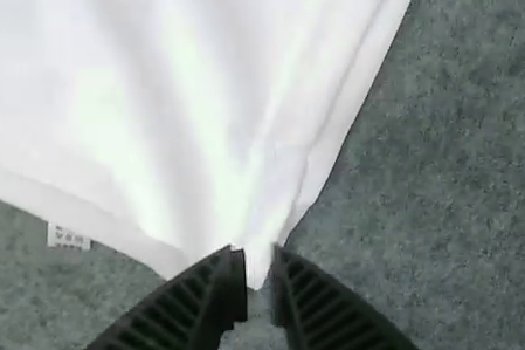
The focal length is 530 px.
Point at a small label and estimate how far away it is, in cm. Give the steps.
Location: (67, 235)
Opposite edges: (47, 234), (90, 239)
Apparent size = sqrt((90 - 47)^2 + (239 - 234)^2) = 43 px
Real size ≈ 1.3 cm
Depth = focal length * real size / apparent size = 530 * 1.3 / 43 = 16.0 cm
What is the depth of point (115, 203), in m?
0.165
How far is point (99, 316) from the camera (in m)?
0.175
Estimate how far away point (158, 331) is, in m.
0.098
